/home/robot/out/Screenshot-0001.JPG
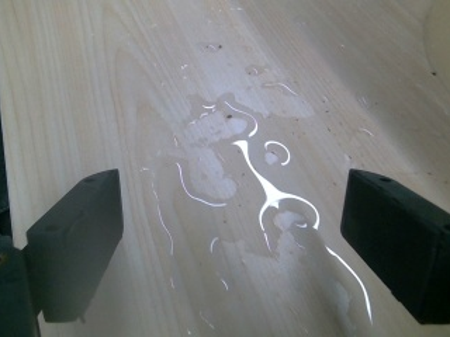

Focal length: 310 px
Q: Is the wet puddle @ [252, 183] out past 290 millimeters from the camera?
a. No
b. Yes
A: a
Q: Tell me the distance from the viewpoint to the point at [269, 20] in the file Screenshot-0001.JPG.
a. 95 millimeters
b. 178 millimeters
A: b
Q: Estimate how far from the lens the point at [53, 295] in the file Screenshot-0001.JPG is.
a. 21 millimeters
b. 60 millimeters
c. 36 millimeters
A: b
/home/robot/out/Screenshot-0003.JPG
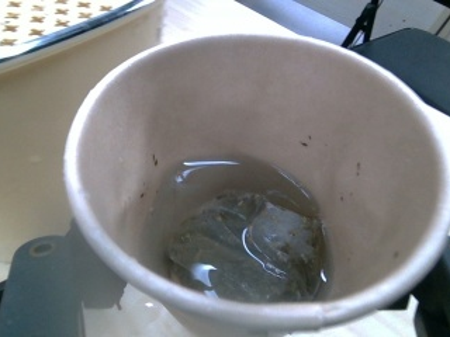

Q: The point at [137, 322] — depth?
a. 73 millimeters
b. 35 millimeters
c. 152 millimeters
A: c
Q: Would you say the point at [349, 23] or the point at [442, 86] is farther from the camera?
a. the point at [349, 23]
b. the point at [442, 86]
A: a
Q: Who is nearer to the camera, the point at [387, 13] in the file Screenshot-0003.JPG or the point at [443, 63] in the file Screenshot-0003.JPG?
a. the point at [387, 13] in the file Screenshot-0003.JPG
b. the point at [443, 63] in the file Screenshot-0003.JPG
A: b
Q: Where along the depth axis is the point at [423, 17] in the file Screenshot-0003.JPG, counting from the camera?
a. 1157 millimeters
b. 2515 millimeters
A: a
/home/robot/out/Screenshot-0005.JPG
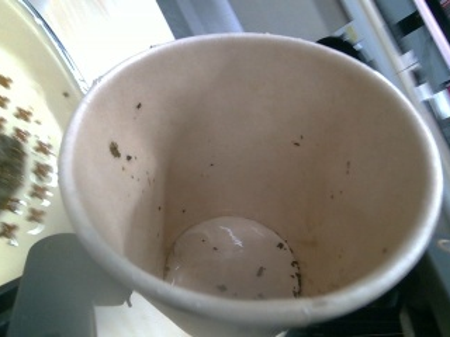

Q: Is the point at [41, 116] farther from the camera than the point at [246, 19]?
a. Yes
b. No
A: b
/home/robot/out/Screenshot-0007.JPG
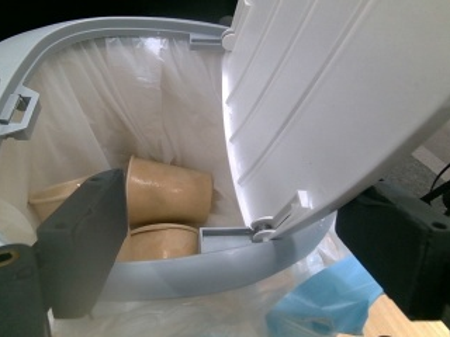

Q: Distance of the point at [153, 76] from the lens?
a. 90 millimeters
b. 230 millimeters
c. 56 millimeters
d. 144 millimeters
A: b
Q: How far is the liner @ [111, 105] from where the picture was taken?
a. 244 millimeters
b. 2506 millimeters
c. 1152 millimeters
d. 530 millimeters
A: a
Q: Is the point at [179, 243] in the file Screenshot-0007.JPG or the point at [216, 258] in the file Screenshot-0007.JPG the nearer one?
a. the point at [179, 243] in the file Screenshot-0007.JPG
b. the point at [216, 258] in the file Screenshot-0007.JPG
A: b
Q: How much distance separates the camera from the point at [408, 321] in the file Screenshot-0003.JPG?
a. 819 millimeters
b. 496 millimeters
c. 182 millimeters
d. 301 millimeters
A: c
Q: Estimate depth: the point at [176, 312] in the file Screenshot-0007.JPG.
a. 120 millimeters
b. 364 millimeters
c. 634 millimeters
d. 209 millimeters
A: a
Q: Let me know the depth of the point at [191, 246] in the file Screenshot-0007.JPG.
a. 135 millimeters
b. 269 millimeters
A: b
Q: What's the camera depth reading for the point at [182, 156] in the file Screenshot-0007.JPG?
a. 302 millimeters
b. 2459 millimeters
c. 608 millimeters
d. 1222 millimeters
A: a
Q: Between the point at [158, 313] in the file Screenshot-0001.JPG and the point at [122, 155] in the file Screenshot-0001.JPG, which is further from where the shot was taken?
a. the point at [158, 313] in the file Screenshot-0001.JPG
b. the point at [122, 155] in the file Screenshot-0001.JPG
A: b
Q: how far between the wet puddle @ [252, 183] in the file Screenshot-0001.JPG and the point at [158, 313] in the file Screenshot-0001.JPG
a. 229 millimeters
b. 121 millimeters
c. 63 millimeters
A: c
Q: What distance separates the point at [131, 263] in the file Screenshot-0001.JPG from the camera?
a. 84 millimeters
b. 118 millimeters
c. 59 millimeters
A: b
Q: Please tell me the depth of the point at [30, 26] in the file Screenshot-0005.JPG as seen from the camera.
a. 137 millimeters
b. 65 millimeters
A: a
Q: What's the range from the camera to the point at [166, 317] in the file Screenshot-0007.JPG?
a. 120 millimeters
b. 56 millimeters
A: a
